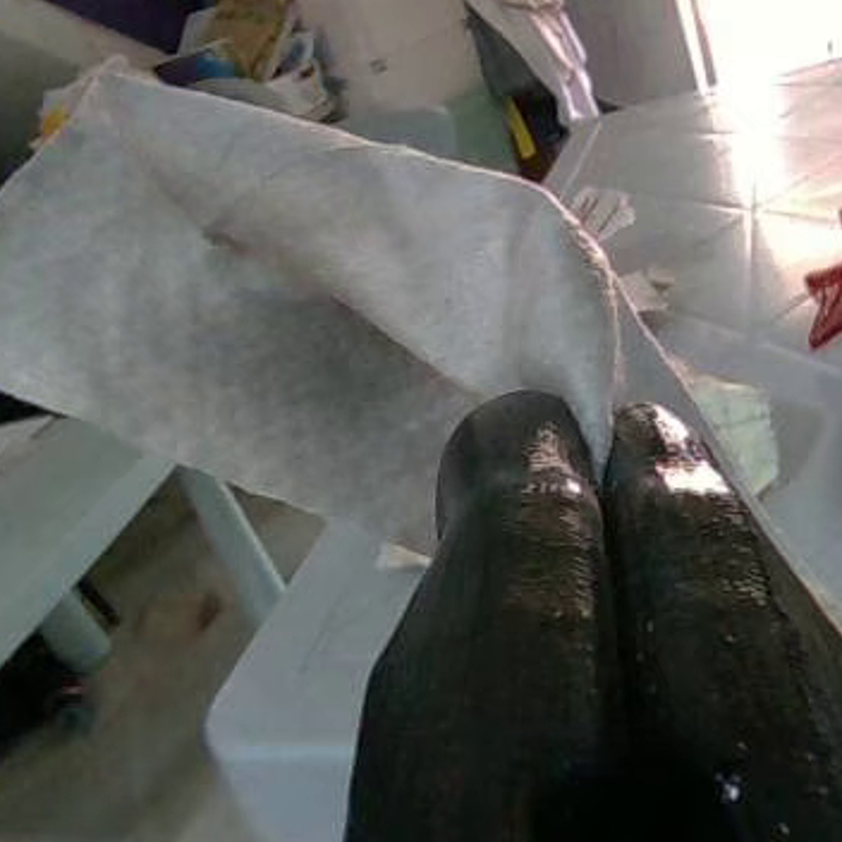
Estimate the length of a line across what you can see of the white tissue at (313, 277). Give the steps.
Physical span ≈ 4.5 cm
Endpoints: (233, 482), (367, 141)
Span in pixels = √((367 − 233)² + (482 − 141)²) = 366 px
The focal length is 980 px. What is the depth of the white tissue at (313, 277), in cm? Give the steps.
Distance = focal length × physical span / span in pixels = 980 × 4.5 / 366 = 12.0 cm
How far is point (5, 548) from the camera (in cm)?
103.8
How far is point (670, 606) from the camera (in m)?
0.064
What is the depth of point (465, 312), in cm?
10.6
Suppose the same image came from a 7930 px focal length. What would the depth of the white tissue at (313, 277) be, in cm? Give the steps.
Distance = focal length × physical span / span in pixels = 7930 × 4.5 / 366 = 97.5 cm
